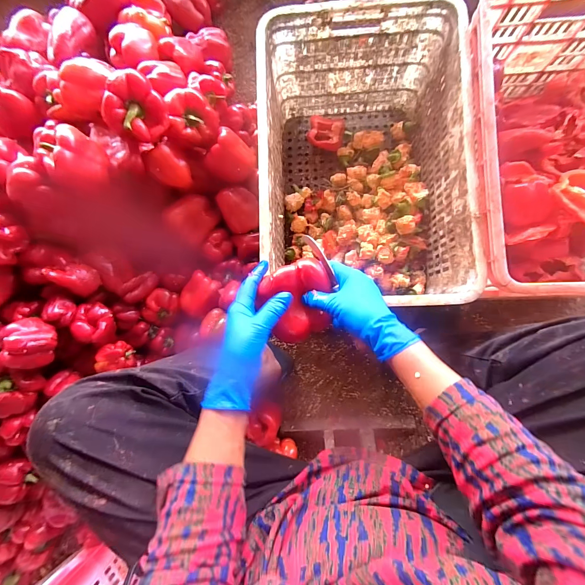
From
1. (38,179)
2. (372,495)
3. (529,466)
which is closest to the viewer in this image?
(529,466)

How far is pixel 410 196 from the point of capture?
64.0 centimetres

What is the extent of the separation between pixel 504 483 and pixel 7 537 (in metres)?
0.987

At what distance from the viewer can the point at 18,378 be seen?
58.1 centimetres

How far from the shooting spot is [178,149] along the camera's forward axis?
2.038ft

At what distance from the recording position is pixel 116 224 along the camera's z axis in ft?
2.072

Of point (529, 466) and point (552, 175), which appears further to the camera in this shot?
point (552, 175)

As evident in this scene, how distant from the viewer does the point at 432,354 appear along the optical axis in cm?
32.9

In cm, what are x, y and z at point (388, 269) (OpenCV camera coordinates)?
(21.8, -5.1, 67.7)

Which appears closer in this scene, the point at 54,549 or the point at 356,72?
the point at 356,72

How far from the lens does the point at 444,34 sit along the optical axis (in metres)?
0.545

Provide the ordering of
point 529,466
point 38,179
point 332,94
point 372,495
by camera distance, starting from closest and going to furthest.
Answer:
point 529,466
point 372,495
point 38,179
point 332,94

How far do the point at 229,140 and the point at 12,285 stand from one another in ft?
1.746

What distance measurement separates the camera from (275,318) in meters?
0.369

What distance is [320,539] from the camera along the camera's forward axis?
1.037ft

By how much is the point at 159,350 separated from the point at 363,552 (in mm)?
555

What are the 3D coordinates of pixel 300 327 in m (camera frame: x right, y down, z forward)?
(0.012, 0.048, 0.413)

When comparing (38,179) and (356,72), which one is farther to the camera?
(356,72)

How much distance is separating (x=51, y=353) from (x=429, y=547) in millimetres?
676

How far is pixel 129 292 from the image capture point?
0.644 meters

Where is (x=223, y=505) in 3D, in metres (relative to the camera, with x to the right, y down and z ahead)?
(-0.072, 0.224, 0.314)

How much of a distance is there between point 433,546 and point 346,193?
0.632 m

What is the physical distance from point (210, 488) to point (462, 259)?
1.632 ft
